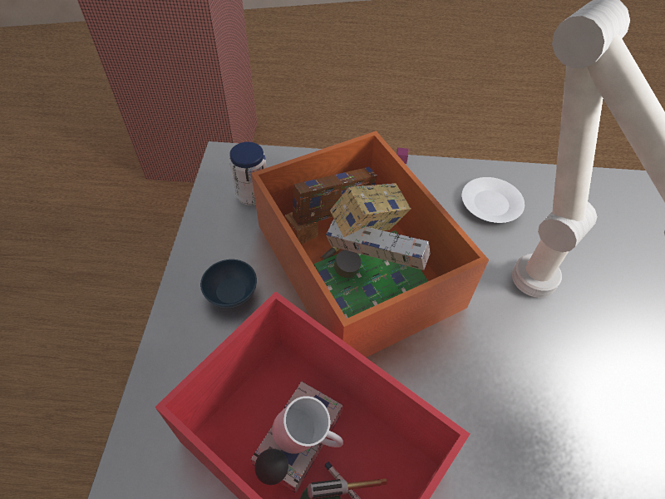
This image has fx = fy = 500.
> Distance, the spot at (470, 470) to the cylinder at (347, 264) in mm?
~421 millimetres
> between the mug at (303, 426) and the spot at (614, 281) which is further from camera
the spot at (614, 281)
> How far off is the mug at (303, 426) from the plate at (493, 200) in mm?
~721 millimetres
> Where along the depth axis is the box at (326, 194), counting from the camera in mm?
~1067 millimetres
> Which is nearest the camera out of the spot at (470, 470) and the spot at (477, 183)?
the spot at (470, 470)
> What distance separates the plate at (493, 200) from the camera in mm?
~1232 millimetres
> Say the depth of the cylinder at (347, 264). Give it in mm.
~979 millimetres
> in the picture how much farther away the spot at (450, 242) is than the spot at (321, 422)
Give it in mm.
~181 millimetres
